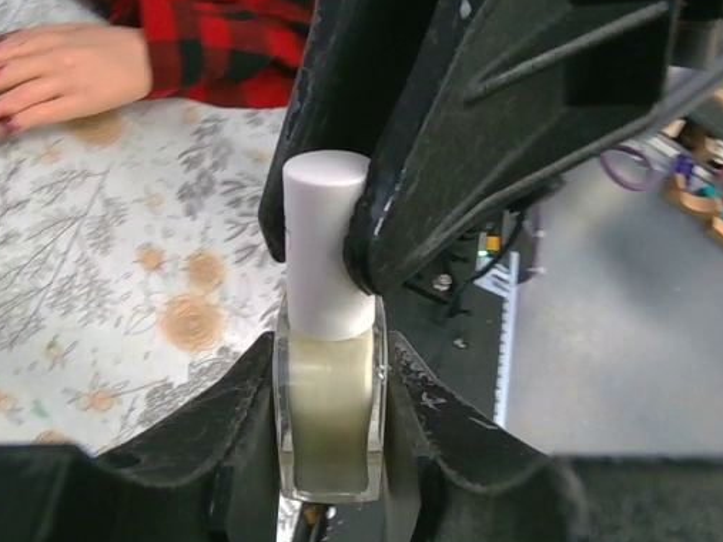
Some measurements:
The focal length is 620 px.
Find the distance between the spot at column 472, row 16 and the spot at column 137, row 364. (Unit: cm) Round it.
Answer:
35 cm
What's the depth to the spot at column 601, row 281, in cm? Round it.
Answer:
64 cm
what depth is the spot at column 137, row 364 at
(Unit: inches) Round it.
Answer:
15 in
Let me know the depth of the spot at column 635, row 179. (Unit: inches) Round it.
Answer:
30 in
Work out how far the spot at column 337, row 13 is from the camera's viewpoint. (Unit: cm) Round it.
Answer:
11 cm
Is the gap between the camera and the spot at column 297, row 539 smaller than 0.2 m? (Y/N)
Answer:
N
